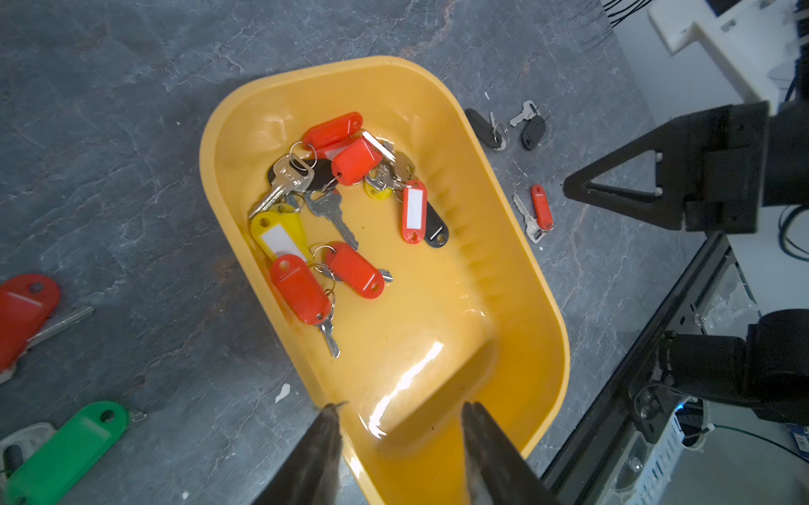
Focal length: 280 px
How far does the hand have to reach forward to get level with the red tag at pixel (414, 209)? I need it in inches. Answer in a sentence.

Measured along the approach axis, the fingertips are short of the red tag at pixel (414, 209) by 6.2 in.

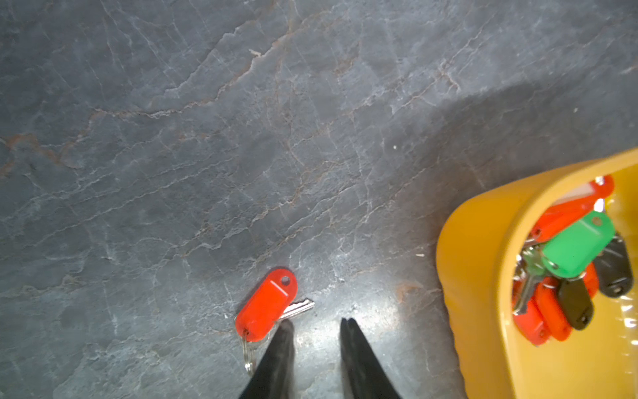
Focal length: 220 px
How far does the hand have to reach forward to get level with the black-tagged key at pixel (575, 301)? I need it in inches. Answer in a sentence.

Measured along the approach axis, the fingertips are short of the black-tagged key at pixel (575, 301) by 1.7 in.

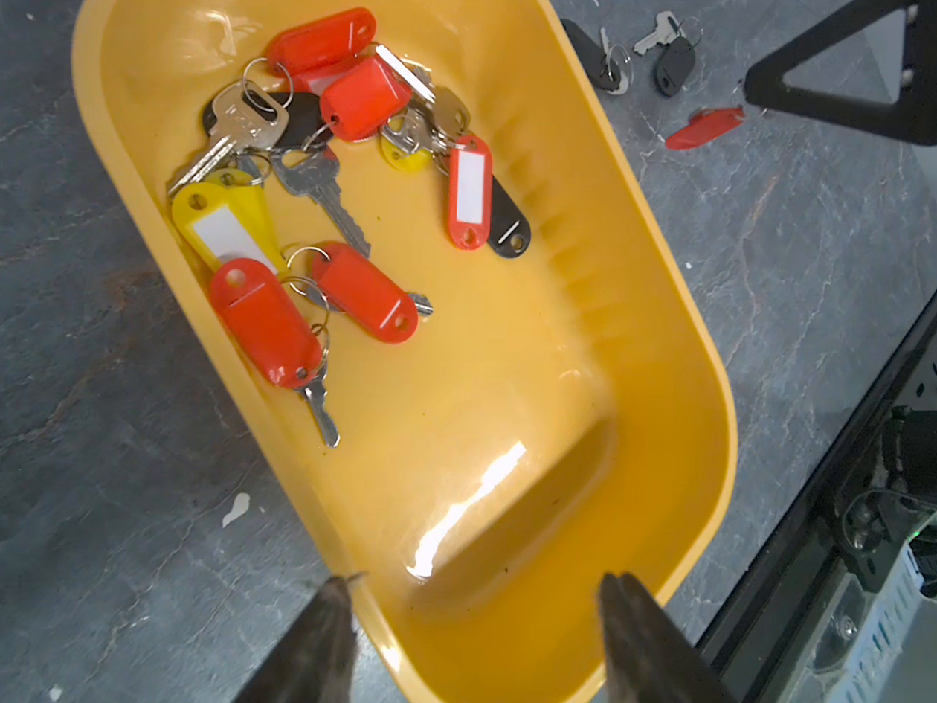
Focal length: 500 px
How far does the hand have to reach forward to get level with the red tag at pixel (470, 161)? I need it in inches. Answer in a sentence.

Measured along the approach axis, the fingertips are short of the red tag at pixel (470, 161) by 6.8 in.

